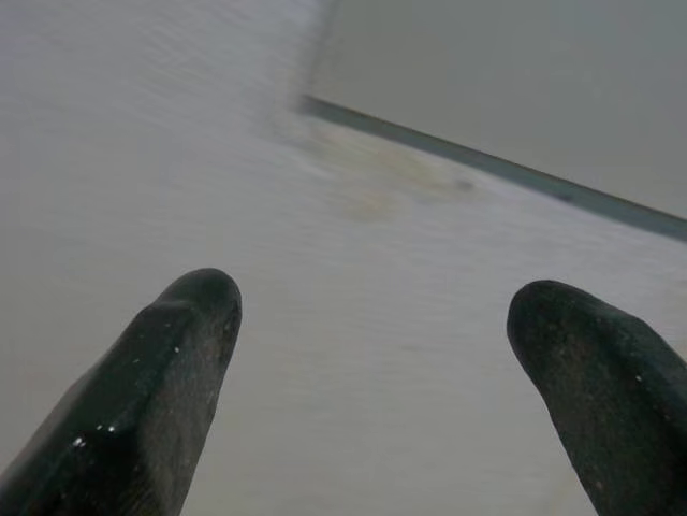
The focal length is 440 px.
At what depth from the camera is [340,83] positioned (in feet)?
0.711

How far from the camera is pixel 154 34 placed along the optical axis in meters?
0.209

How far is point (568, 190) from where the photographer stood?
243mm

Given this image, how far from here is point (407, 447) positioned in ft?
1.130

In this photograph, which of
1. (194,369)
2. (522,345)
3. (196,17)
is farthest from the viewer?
(196,17)

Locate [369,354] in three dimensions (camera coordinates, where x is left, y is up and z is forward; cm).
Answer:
(-1.4, -6.7, 30.1)

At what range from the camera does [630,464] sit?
0.209 ft

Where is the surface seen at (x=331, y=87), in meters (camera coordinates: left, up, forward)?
(0.009, 0.085, 0.218)

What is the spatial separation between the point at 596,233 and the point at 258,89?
8.19 inches

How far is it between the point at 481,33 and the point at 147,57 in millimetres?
163

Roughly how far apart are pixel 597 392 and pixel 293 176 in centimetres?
19.6

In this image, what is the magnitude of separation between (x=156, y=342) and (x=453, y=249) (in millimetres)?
217

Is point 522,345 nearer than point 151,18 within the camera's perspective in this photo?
Yes

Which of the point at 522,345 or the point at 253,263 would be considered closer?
the point at 522,345

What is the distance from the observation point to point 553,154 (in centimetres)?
23.2

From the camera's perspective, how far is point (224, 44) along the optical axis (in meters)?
0.210

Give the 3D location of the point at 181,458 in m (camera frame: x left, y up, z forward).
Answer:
(0.027, -0.033, 0.070)

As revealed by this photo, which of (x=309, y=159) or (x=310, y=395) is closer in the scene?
(x=309, y=159)

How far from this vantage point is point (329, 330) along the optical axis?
29.1 centimetres

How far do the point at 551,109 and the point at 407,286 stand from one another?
12.7 centimetres

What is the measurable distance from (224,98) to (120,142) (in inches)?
2.53

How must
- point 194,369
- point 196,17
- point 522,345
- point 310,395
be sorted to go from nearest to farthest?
point 194,369
point 522,345
point 196,17
point 310,395

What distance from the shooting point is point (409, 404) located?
322mm
